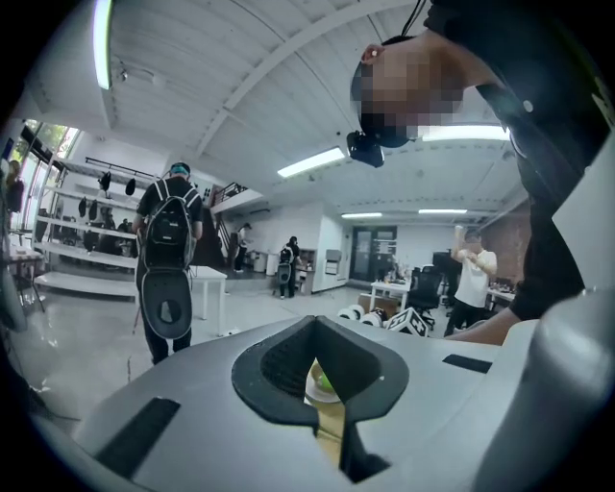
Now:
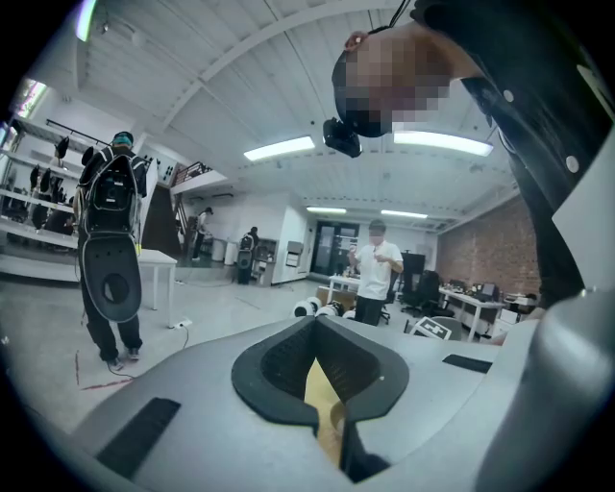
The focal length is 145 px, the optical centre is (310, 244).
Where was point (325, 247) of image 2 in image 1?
[363, 252]
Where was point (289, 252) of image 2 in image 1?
[328, 260]
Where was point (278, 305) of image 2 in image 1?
[320, 313]
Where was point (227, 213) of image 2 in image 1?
[265, 227]
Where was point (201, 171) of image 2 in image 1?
[237, 191]
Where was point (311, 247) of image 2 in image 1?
[349, 253]
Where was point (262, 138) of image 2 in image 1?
[292, 155]
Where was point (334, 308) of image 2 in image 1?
[378, 315]
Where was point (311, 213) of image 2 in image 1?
[347, 220]
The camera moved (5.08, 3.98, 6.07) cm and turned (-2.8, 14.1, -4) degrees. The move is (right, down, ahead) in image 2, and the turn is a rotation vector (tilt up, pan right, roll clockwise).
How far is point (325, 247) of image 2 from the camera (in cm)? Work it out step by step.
Same point in image 1: (363, 252)
Lens distortion: small
With the camera's turn undone = (363, 252) rotated by (2.8, -14.1, 4) degrees = (325, 247)
Shift in x = 325 − 325 = 0 px, too small to triangulate
Estimated depth ≈ 550.2 cm
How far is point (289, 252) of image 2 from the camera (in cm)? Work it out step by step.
Same point in image 1: (328, 260)
Lens distortion: small
With the camera's turn undone = (328, 260) rotated by (2.8, -14.1, 4) degrees = (291, 253)
Shift in x = 291 − 289 = 2 px, too small to triangulate
Estimated depth ≈ 390.0 cm
